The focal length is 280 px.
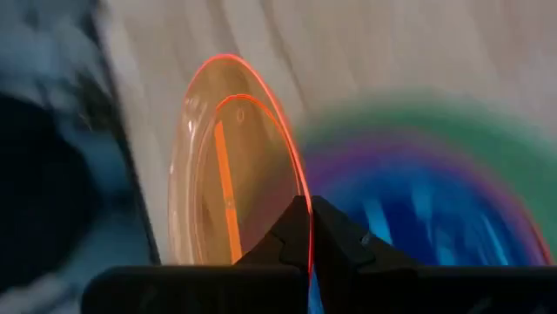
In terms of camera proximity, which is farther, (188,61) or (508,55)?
(188,61)

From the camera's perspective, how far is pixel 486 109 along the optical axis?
0.207 m

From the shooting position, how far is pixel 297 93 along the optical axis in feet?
0.889

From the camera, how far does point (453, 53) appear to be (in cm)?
21.7

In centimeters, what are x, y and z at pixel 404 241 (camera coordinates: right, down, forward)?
(9.9, 6.4, 22.0)

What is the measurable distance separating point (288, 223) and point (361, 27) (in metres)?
0.227

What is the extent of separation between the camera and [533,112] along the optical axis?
0.640ft

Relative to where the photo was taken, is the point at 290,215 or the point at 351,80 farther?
the point at 351,80

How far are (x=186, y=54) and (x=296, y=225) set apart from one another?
0.317 m

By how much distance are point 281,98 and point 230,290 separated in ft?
0.836

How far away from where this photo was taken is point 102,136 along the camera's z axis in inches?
15.32

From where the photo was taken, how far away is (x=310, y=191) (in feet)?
0.844

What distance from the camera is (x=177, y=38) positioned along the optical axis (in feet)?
1.126

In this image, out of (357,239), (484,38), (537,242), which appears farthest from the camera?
(484,38)

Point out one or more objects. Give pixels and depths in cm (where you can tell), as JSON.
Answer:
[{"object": "blue plate", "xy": [409, 217], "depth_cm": 22.0}, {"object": "small see-through orange plate", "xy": [232, 166]}]

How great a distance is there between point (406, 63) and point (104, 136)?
0.384 metres

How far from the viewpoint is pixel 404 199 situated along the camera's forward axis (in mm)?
223

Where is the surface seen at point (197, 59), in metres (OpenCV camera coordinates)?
(-0.096, -0.117, 0.328)
